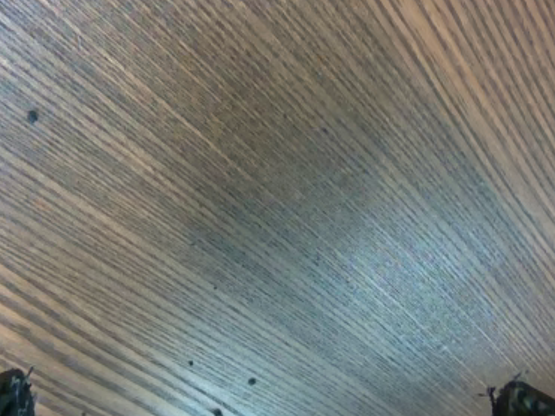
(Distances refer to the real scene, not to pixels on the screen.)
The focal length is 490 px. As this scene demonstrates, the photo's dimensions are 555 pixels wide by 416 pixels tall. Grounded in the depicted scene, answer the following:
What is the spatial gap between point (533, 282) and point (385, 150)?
0.09 meters

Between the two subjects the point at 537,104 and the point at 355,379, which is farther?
the point at 355,379

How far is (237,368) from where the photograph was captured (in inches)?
6.75

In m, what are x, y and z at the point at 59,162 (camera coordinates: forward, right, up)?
(0.127, -0.057, 0.012)

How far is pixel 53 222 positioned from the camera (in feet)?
0.44

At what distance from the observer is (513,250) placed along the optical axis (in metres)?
0.18

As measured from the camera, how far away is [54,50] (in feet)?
0.38

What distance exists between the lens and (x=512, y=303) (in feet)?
0.62

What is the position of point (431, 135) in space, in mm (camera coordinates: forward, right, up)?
(149, 47, 22)

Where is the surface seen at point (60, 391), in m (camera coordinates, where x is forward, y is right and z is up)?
(0.159, -0.073, -0.062)

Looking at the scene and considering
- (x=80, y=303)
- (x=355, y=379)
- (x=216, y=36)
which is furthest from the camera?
(x=355, y=379)

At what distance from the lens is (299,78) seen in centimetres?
13.2

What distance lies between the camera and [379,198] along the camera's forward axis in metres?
0.15

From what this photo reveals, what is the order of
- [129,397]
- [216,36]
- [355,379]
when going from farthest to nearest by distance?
[355,379]
[129,397]
[216,36]

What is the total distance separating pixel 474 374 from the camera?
0.664ft

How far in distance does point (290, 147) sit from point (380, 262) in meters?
0.05

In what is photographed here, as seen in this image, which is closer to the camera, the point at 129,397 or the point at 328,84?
the point at 328,84

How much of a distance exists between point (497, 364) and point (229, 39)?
0.558 ft

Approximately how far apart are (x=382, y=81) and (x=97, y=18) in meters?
0.08

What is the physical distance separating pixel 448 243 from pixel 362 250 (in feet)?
0.10

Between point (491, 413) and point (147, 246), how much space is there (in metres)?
0.17

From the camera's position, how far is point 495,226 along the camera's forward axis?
0.17 metres

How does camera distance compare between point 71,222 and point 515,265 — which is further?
point 515,265
